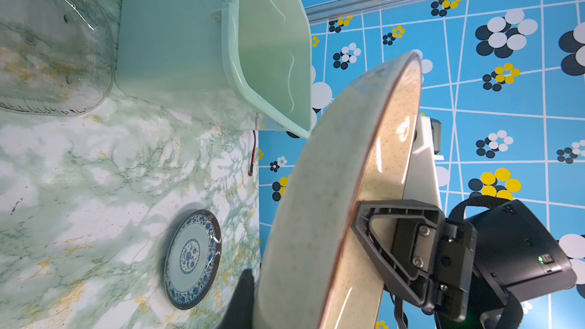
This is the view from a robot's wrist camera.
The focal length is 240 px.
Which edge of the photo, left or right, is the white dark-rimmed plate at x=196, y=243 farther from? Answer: right
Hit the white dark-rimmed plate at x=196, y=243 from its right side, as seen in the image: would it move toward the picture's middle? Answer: no
